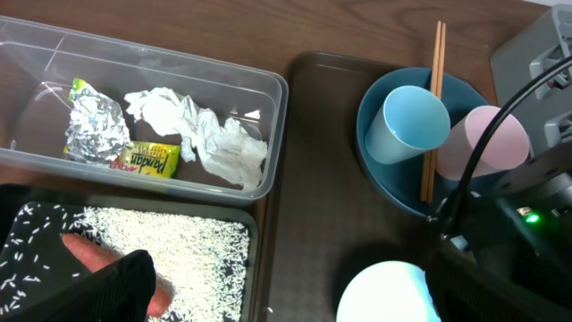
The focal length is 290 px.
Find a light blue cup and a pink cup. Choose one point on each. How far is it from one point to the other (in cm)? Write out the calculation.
Light blue cup: at (409, 128), depth ≈ 35.7 cm
Pink cup: at (505, 155), depth ≈ 31.5 cm
Gap in the image plane ≈ 9.5 cm
Depth gap = 35.7 − 31.5 = 4.2 cm
Total distance = √(gap in the image plane² + depth gap²) = √(9.5² + 4.2²) = 10.4 cm
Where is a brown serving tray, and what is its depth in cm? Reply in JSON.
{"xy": [338, 229], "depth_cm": 34.8}
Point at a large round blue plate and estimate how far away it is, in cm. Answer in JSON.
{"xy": [394, 178], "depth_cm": 37.4}
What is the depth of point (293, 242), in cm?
33.5
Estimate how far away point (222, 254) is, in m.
0.320
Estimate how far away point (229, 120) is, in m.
0.336
